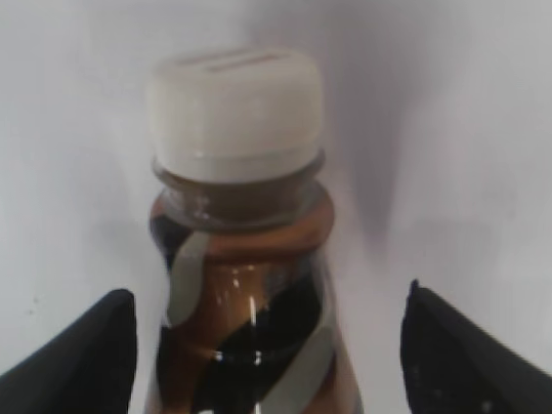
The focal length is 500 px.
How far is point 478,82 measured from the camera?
0.114 m

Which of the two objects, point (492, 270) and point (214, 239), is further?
point (492, 270)

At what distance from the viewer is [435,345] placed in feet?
0.334

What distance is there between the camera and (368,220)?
0.432 feet

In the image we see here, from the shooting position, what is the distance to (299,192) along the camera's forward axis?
0.086m

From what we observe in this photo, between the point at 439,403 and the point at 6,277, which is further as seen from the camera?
the point at 6,277

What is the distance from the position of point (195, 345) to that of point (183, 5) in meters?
0.069

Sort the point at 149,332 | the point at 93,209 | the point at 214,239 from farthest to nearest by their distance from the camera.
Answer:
the point at 149,332, the point at 93,209, the point at 214,239

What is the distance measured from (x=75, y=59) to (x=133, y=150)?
2.4 cm

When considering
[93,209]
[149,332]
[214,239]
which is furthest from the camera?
[149,332]

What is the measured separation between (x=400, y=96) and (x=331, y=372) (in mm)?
62

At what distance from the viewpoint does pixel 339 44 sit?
0.108m

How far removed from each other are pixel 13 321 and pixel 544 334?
0.155 meters

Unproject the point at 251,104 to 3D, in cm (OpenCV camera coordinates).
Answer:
(-0.4, -1.6, 7.9)

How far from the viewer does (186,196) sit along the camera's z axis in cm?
8.5

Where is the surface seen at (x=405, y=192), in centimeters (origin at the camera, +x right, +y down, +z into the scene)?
(3.2, -0.4, 12.8)

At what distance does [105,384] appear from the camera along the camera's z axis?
9.9 cm

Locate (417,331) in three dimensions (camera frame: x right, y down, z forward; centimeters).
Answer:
(3.0, 2.7, 11.1)

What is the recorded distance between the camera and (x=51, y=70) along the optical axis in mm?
109

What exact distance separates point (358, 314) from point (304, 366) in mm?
53

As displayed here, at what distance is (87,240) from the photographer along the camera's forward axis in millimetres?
133

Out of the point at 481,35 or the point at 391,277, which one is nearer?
the point at 481,35

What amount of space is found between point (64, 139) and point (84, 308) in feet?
0.173
